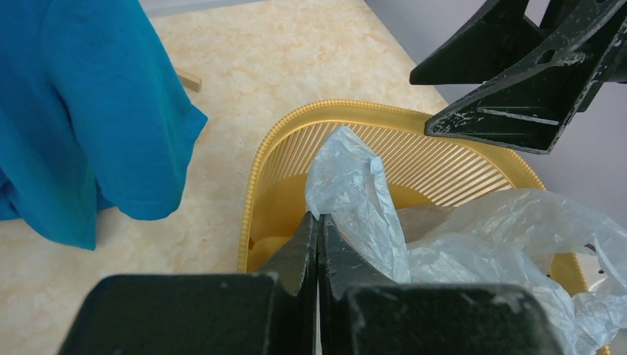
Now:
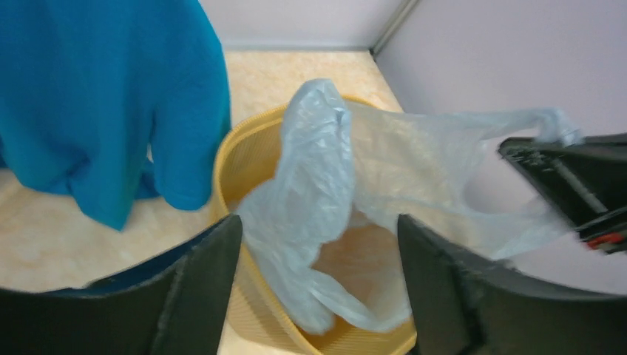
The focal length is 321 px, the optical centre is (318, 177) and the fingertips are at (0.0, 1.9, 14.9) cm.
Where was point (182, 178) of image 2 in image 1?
[125, 178]
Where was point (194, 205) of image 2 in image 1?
[155, 210]
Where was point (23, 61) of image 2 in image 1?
out of view
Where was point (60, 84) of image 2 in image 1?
out of view
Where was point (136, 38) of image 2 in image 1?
out of view
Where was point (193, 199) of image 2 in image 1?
[151, 202]
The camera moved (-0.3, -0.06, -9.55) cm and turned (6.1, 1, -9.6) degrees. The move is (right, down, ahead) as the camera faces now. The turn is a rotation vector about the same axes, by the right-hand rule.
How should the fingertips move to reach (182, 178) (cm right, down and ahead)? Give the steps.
In image 1: (125, 178)
Lens distortion: small
Without the rotation = (125, 178) rotated by (-6.1, -1, 9.6) degrees = (117, 179)
Disparity in x = 117 - 182 = -65 px
Pixels from centre = 117 - 318 = -201 px
Depth = (focal length * move right - pixels from centre * move ahead) / disparity = (321 * (-0.3) - (-201) * (-9.55)) / (-65) = (-96.3 - 1919.55) / (-65) = -2015.85 / (-65) = 31.0 cm
Right of the camera = (x - centre x) * depth / focal length = (182 - 318) * 31.0 / 321 = -13.1 cm
Down from the camera = (y - centre y) * depth / focal length = (178 - 177) * 31.0 / 321 = 0.1 cm
Offset = (right, down, depth) - fingertips = (-13.1, 0.1, 31.0) - (0.0, 1.9, 14.9) = (-13.1, -1.8, 16.1) cm
Between the fingers? no
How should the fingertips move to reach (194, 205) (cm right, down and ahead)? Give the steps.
In image 1: (155, 210)
Lens distortion: small
Without the rotation = (155, 210) rotated by (-6.1, -1, 9.6) degrees = (140, 216)
Disparity in x = 140 - 194 = -54 px
Pixels from centre = 140 - 318 = -178 px
Depth = (focal length * move right - pixels from centre * move ahead) / disparity = (321 * (-0.3) - (-178) * (-9.55)) / (-54) = (-96.3 - 1699.9) / (-54) = -1796.2 / (-54) = 33.3 cm
Right of the camera = (x - centre x) * depth / focal length = (194 - 318) * 33.3 / 321 = -12.9 cm
Down from the camera = (y - centre y) * depth / focal length = (205 - 177) * 33.3 / 321 = 2.9 cm
Offset = (right, down, depth) - fingertips = (-12.9, 2.9, 33.3) - (0.0, 1.9, 14.9) = (-12.9, 1.0, 18.4) cm
Between the fingers? no
